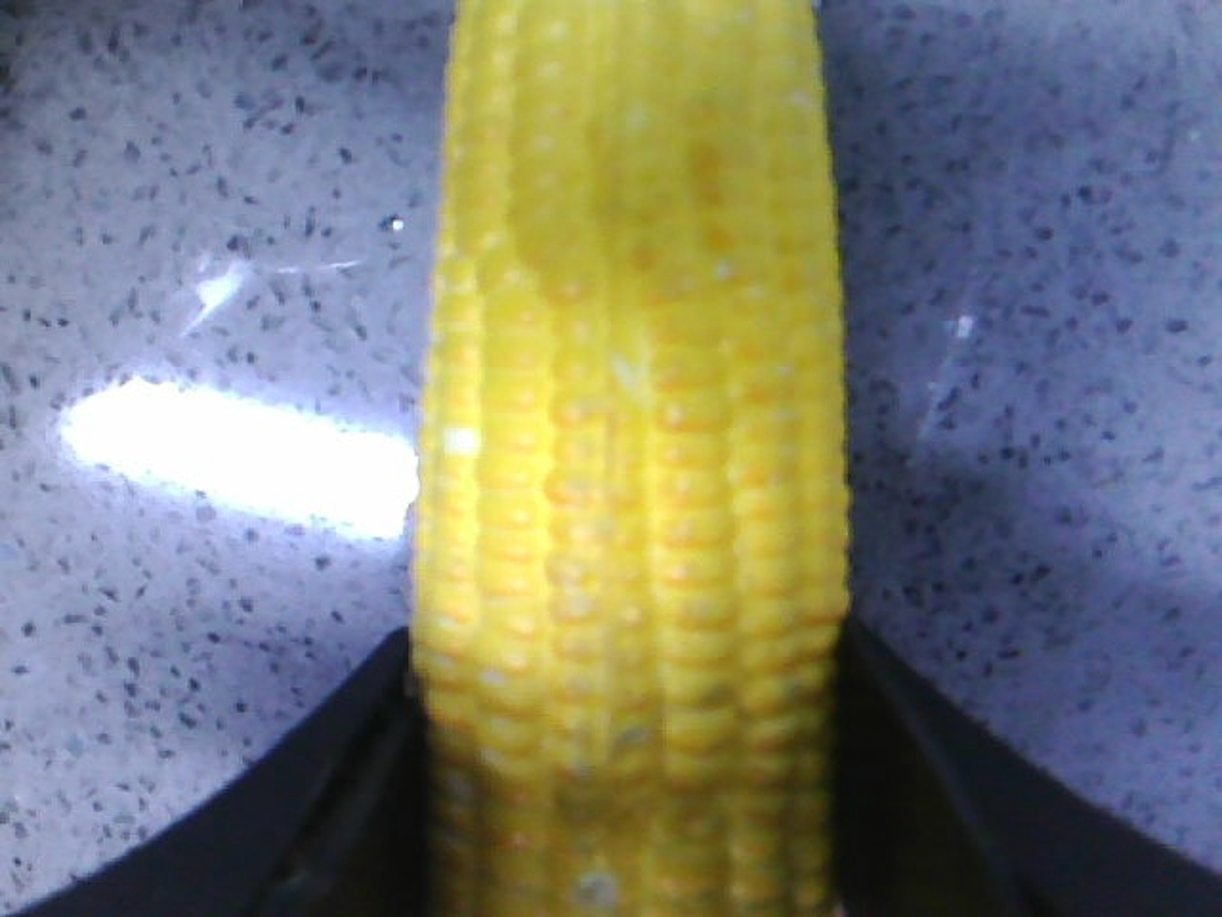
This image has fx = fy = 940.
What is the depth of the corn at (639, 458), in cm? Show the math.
Actual size: about 4.1 cm
Edge pixels: (421, 458), (842, 458)
Size in the image = 842 - 421 = 421 px
Distance from the camera = focal length * actual size / size in the image = 940 * 4.1 / 421 = 9.2 cm
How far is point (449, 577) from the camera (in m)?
0.087
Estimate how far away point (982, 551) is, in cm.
13.3
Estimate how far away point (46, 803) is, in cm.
13.5
